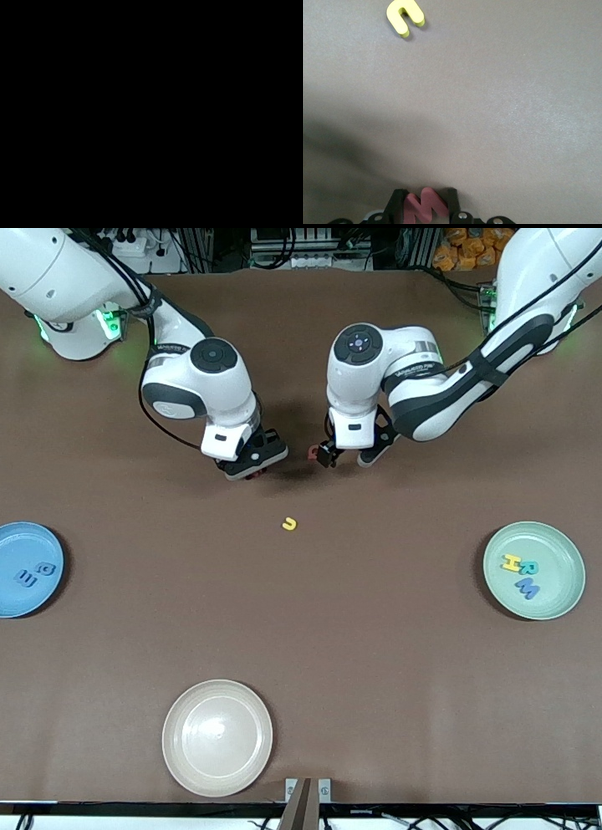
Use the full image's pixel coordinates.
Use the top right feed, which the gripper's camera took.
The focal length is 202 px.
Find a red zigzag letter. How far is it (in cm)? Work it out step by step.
Position in the image: (425, 206)
Opposite edges: (418, 197), (428, 223)
Size in pixels = √((428 − 418)² + (223 − 197)²) = 28 px
True size ≈ 2.1 cm
Depth = focal length × true size / size in pixels = 202 × 2.1 / 28 = 15.2 cm
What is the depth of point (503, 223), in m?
0.105
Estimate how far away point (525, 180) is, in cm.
15.5
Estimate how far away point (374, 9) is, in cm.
15.8
